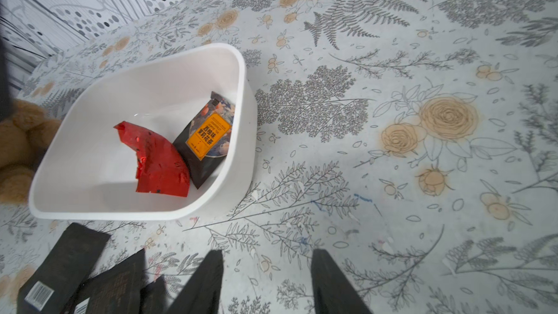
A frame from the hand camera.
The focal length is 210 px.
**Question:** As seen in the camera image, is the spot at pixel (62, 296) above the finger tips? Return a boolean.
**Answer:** False.

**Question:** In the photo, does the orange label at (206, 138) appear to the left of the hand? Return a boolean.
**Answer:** True

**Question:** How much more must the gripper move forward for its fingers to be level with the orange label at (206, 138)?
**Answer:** Approximately 15.4 centimetres.

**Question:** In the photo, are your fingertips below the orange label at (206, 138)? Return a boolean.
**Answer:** True.

